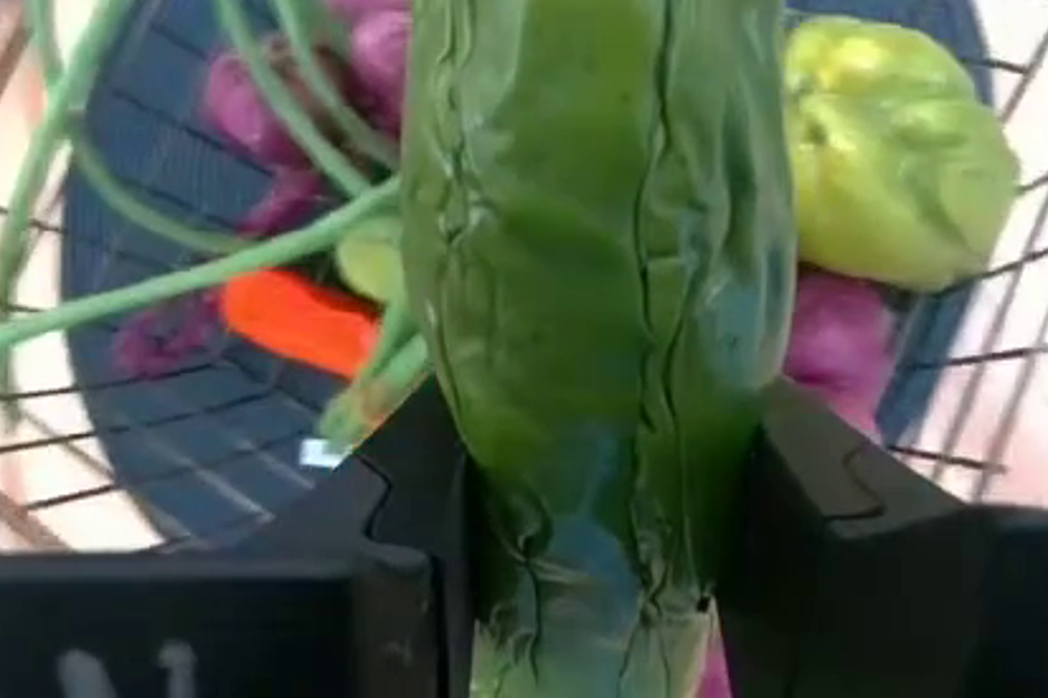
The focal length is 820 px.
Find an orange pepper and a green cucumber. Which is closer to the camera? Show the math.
Orange pepper: pixel (298, 316), depth ≈ 29.0 cm
Green cucumber: pixel (589, 115), depth ≈ 6.4 cm
Comparison: 6.4 < 29.0
Answer: green cucumber
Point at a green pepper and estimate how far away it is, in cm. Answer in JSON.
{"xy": [891, 153], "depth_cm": 17.1}
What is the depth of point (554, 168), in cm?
6.6
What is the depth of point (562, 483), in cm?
7.6
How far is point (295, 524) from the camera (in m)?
0.06
